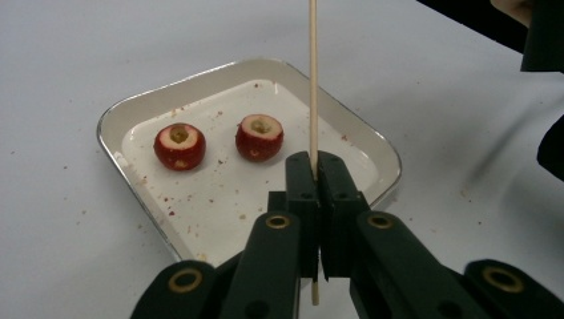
measured depth of the tray at <379, 145> (m): 0.201
measured depth of the point at <264, 96> (m): 0.232
measured depth of the point at <88, 196> (m): 0.158
measured depth of the point at <337, 55> (m): 0.300
measured depth of the point at <131, 132> (m): 0.187
measured depth of the point at <447, 49> (m): 0.354
the point at <169, 238> camera range (m): 0.143
